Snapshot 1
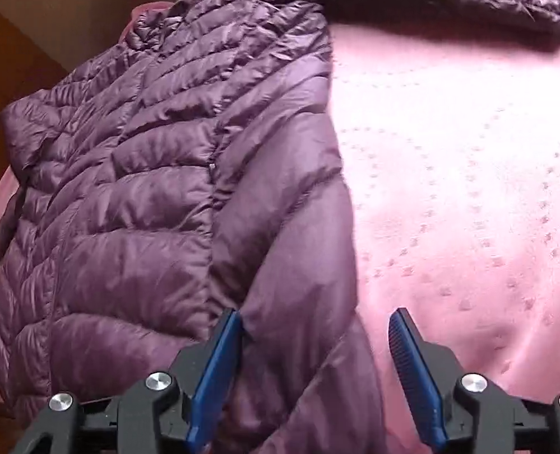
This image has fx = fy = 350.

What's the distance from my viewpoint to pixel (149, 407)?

Roughly 2.5 in

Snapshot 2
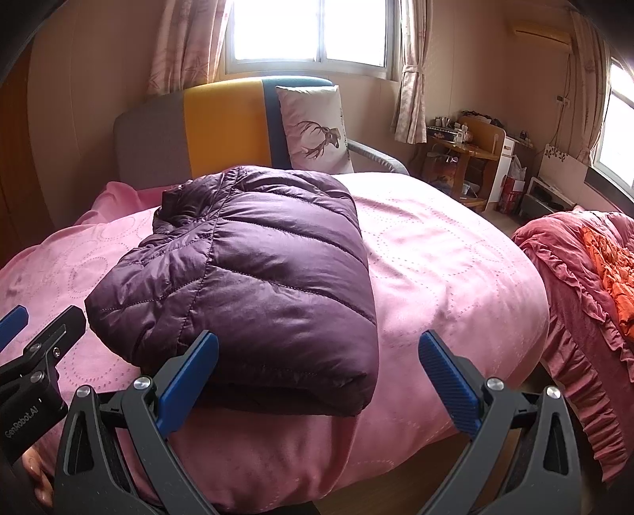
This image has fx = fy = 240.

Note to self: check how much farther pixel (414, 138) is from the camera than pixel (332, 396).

Roughly 50.3 in

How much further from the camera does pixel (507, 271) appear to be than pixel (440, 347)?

Roughly 8.3 in

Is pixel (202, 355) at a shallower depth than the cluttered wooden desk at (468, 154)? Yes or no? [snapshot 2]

Yes

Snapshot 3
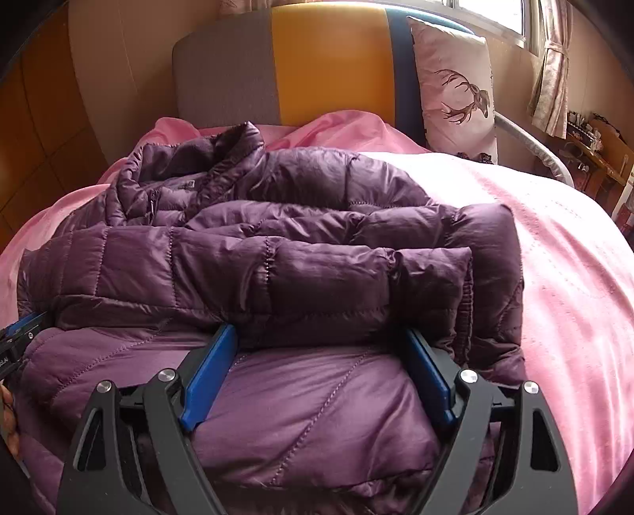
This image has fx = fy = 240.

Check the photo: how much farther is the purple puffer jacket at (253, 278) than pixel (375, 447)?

Roughly 1.6 in

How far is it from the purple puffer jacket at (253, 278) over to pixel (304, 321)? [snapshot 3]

Roughly 1.1 in

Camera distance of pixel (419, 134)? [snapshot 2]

Roughly 55.8 in

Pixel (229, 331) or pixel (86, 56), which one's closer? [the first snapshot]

Pixel (229, 331)

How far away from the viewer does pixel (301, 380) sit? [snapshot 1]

Roughly 4.0 in

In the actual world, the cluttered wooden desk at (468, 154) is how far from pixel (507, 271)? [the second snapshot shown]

Roughly 61.0 in

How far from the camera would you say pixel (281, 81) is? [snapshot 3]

Roughly 24.6 in

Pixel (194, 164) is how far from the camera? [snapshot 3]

Roughly 9.1 in

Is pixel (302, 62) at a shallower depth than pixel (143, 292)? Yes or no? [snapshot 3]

No

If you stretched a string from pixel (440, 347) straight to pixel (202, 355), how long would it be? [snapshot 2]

Roughly 3.9 in

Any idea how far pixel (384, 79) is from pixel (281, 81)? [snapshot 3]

Roughly 13.3 in

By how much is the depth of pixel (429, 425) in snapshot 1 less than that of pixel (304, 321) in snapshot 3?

1.6 in

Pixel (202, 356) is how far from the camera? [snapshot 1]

Roughly 3.4 in

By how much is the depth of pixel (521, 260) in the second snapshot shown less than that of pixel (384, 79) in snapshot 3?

11.1 in

